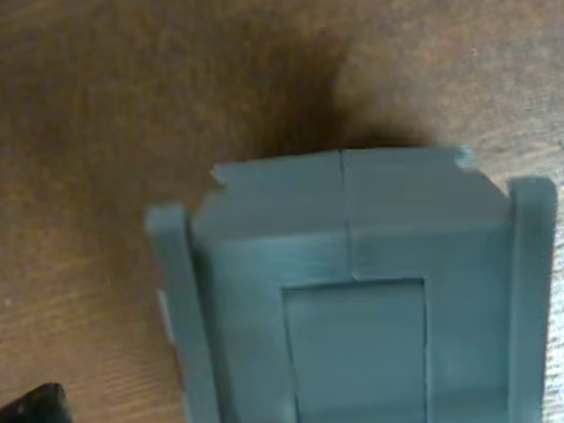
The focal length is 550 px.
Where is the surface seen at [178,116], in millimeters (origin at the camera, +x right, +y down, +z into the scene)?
(-23, -21, 124)

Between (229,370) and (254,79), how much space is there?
0.07 m

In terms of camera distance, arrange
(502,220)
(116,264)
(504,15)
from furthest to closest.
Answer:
(116,264) > (504,15) > (502,220)

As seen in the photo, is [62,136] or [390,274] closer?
[390,274]

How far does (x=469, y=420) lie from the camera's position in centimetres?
7.2

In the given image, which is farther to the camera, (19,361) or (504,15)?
(19,361)

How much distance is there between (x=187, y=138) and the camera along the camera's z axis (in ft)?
0.41

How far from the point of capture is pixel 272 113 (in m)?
0.12

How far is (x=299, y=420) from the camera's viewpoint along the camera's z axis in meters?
0.07

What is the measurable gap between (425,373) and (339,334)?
0.041ft

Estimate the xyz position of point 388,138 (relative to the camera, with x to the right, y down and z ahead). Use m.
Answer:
(0.024, -0.017, 0.123)

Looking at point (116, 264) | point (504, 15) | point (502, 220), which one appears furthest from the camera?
point (116, 264)

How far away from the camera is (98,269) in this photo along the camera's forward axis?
13.9 centimetres

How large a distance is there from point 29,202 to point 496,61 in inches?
4.43

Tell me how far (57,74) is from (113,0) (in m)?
0.02

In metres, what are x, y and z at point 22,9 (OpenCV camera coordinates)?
(-0.055, -0.043, 0.119)

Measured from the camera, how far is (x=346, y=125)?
0.12 m

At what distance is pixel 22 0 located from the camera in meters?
0.12

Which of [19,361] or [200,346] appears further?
[19,361]

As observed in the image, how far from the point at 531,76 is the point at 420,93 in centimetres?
2.4

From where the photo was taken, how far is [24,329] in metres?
0.15

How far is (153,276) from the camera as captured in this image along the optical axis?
138 millimetres
